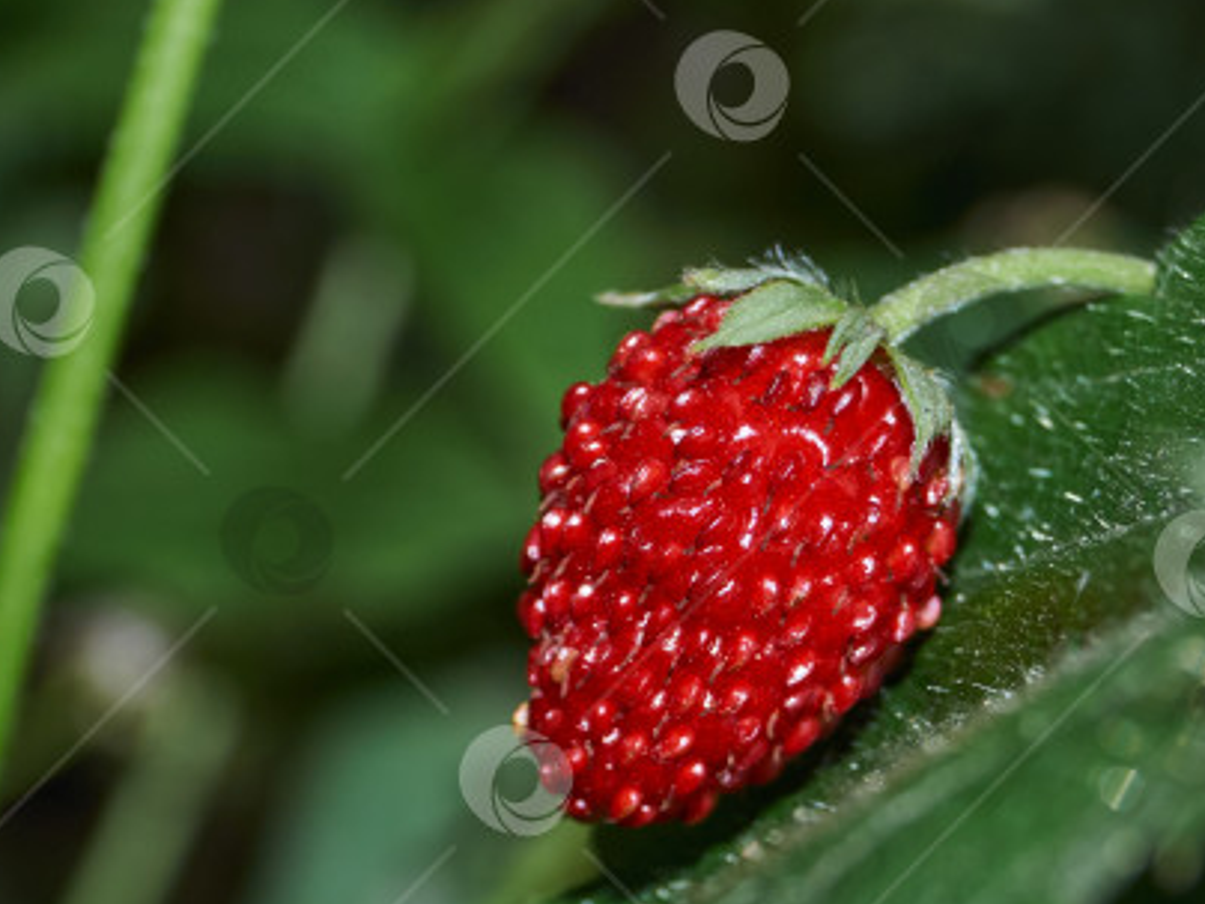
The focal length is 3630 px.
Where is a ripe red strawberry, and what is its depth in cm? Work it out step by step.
Position in the image: (723, 562)
Edges: (598, 818), (824, 329)
Size in the image = sqrt((824 - 598)^2 + (818 - 329)^2) = 539 px
Physical size ≈ 1.4 cm
Depth = focal length * physical size / size in the image = 3630 * 1.4 / 539 = 9.4 cm
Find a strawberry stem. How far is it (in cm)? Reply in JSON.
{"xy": [1006, 281], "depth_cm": 9.5}
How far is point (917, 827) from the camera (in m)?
0.083
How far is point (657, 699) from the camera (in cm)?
9.4
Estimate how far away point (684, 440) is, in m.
0.097
